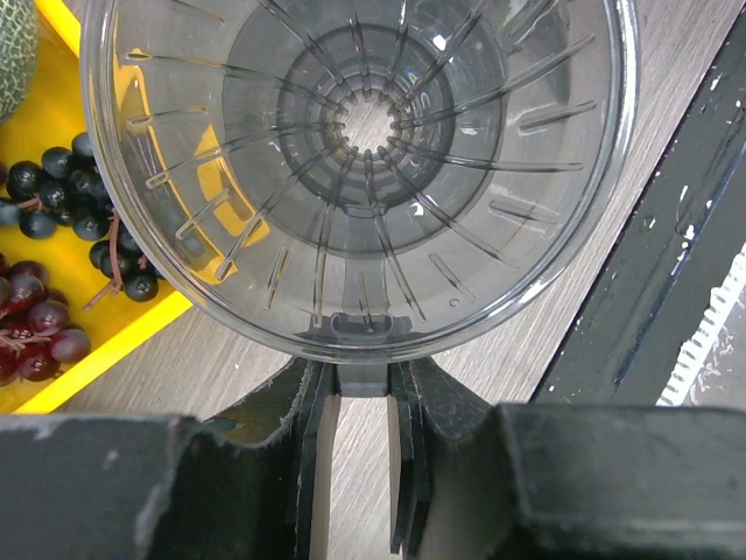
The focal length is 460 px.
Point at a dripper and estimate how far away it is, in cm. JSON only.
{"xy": [361, 163], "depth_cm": 16.3}
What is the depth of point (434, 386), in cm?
9.3
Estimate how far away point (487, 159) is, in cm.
12.7
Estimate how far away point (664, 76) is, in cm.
36.6
